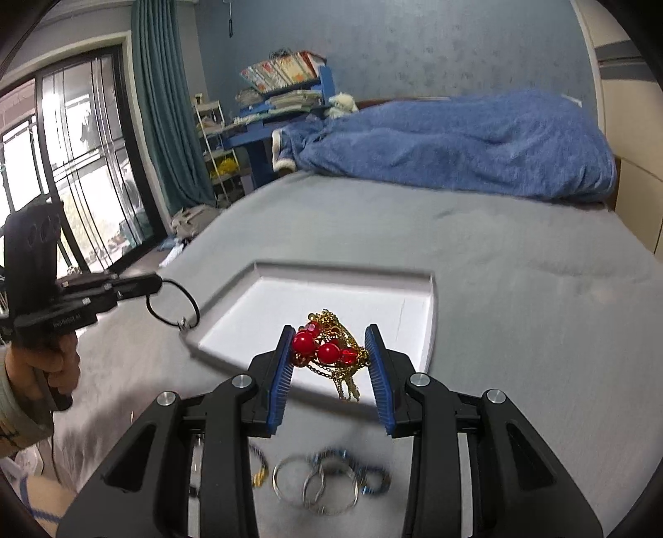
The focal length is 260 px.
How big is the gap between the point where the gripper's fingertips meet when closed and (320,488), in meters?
0.142

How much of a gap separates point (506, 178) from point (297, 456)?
2.918 ft

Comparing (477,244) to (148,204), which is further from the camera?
(148,204)

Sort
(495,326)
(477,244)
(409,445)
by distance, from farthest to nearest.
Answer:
1. (477,244)
2. (495,326)
3. (409,445)

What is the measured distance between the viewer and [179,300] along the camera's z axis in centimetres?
41.9

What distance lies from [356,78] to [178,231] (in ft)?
5.248

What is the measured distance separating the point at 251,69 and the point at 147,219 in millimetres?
1527

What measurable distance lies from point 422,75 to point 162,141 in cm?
191.2

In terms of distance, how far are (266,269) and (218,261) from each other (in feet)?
0.560

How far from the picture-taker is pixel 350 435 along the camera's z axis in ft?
0.631

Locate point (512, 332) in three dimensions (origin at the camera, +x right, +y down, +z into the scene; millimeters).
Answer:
(224, 74, 245)

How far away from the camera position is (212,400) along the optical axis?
0.218 feet

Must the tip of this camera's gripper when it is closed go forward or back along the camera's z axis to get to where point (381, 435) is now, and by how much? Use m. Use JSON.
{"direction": "forward", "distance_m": 0.058}

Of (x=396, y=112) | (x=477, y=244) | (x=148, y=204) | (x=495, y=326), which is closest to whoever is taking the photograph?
(x=495, y=326)

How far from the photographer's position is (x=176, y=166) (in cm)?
165.4

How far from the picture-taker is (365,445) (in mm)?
182

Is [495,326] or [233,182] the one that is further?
[233,182]

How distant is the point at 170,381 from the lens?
264 mm

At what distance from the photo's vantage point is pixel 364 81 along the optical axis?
1347mm

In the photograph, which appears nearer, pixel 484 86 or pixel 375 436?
pixel 375 436

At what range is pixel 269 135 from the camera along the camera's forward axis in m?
1.389

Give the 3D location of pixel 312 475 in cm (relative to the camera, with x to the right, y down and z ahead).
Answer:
(-1.4, 17.1, 16.3)

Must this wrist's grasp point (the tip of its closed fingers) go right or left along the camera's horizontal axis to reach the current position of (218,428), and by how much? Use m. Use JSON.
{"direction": "left", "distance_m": 0.031}

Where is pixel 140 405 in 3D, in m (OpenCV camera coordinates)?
(-0.244, 0.174, 0.228)

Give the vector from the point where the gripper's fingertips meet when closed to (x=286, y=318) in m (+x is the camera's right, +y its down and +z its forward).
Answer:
(-0.058, 0.028, 0.210)

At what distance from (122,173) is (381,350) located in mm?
2483

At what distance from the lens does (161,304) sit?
414mm
